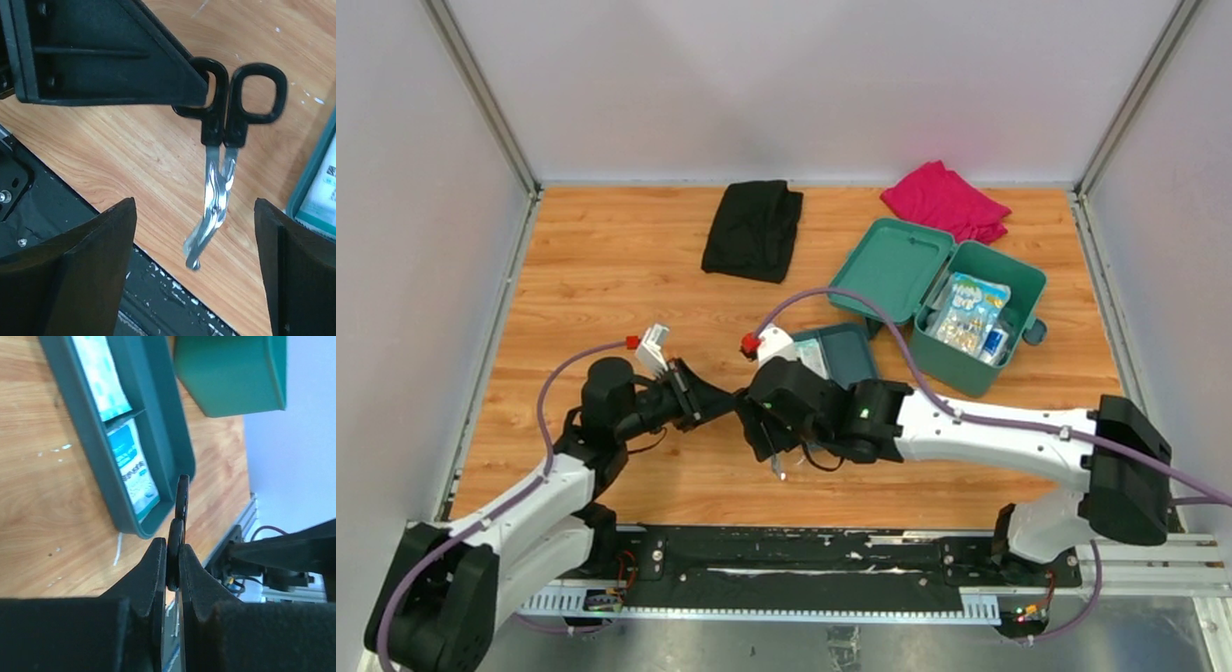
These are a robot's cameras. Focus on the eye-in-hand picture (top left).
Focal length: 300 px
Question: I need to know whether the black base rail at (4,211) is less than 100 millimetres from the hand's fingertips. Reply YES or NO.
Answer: NO

